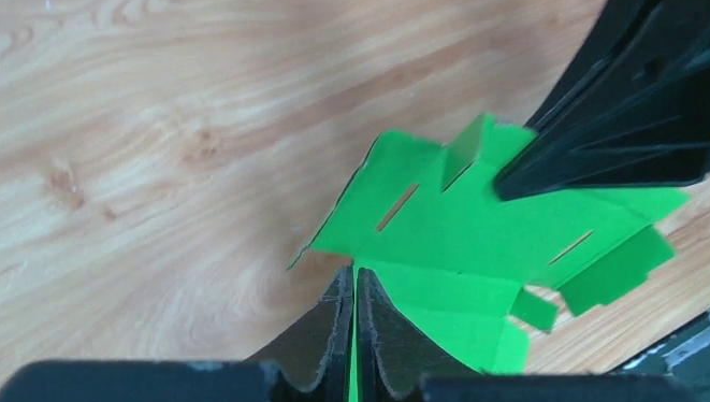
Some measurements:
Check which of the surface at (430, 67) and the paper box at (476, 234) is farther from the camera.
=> the surface at (430, 67)
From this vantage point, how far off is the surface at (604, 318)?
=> approximately 34.6cm
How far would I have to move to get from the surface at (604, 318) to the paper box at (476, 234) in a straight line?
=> approximately 18.2cm
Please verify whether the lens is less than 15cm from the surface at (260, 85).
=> no
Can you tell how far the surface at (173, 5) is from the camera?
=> approximately 31.3cm
